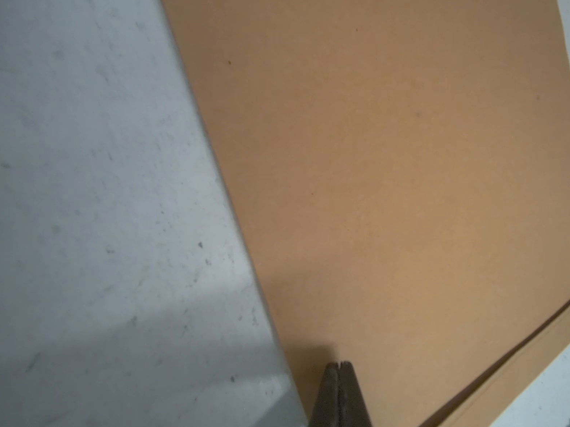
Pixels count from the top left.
**Question:** distance from camera to the narrow folded strip @ 560,335?
**Answer:** 129 mm

**Question:** distance from camera to point 424,186?
**Answer:** 109 mm

**Question:** distance from camera to point 557,265?
**Answer:** 132 mm

**Question:** distance from camera to point 408,102?
**Answer:** 110 mm

